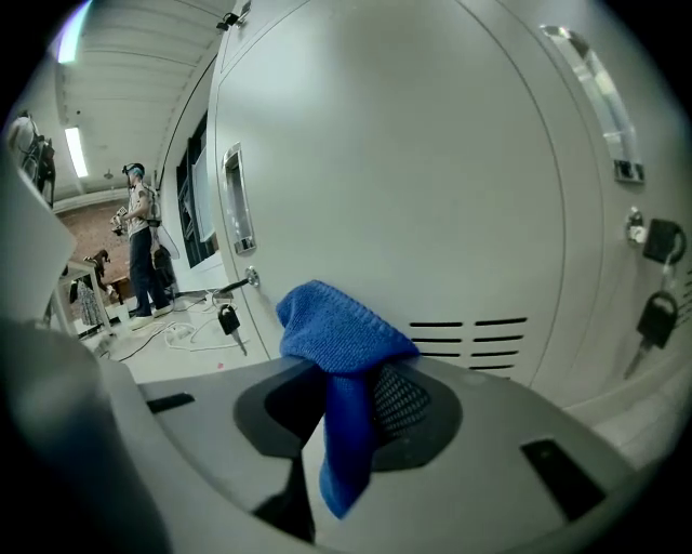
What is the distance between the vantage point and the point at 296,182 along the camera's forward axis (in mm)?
99

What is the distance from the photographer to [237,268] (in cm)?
16.3

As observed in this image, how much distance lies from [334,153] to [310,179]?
2.2cm

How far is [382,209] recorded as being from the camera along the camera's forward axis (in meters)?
0.081

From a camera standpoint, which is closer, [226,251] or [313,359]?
[313,359]

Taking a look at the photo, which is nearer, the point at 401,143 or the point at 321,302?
the point at 401,143

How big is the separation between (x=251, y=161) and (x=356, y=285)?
136 mm

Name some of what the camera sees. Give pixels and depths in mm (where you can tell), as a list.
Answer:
- door (434, 172): 65 mm
- person (141, 243)
- blue cloth (344, 351): 80 mm

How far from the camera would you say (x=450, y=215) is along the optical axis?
2.68 inches

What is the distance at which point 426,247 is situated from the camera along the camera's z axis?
0.077m

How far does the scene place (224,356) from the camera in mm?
404

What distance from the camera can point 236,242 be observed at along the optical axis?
0.489ft

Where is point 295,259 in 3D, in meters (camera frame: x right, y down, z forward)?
(-0.039, -0.011, 0.118)

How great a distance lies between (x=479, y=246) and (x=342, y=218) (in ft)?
0.243

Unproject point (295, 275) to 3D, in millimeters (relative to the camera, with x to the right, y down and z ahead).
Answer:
(-40, 2, 123)

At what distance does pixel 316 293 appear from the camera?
4.10 inches

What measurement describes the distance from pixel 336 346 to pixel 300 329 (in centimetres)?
2.8
